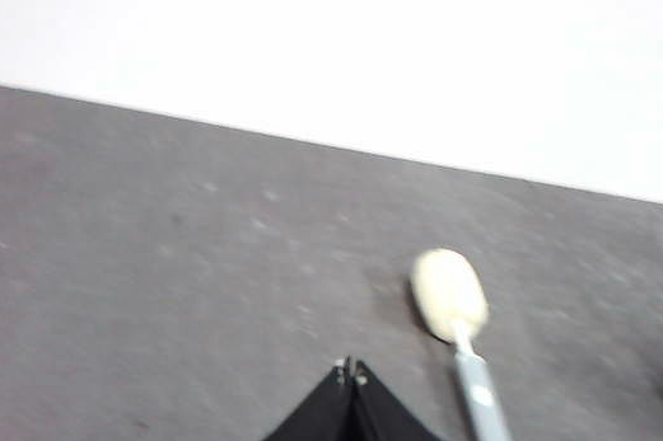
Q1. To get my fingers lined up with the brush handle, which way and how far do I move sideways? Answer in a sentence.
A1. Relative to the jaws, the side-to-side position of the brush handle is 4 in to the right.

Q2. The brush handle: how far in front of the fingers, along the direction the hand points? Answer in a sentence.
A2. Along the tool axis, the brush handle sits beyond the tool tip by 9 in.

